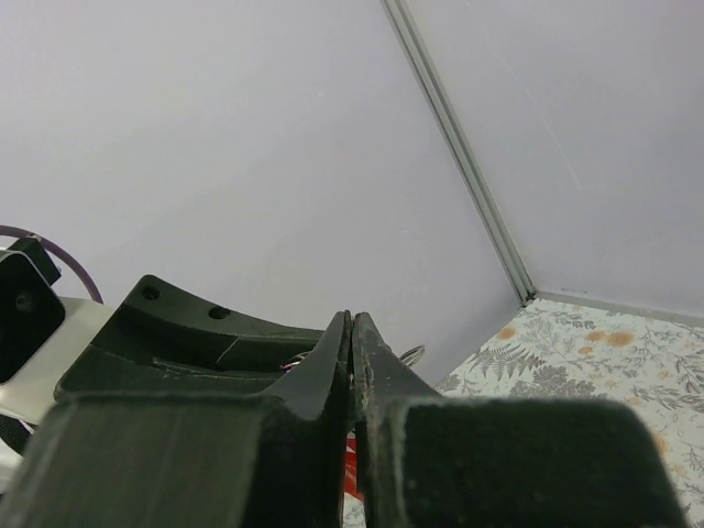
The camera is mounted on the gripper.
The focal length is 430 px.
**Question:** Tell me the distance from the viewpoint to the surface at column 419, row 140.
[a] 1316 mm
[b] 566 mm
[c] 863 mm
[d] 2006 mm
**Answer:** c

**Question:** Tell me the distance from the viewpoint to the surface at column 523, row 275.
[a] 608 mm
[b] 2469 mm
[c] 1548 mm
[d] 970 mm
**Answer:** d

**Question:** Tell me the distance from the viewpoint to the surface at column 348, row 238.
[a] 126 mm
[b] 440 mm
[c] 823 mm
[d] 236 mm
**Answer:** c

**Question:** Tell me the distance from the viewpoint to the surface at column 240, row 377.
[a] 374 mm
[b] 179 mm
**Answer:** b

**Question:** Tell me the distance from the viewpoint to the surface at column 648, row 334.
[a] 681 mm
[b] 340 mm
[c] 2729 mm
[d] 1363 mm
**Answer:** a

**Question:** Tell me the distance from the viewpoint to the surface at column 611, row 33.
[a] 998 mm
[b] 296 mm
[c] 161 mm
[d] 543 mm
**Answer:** d

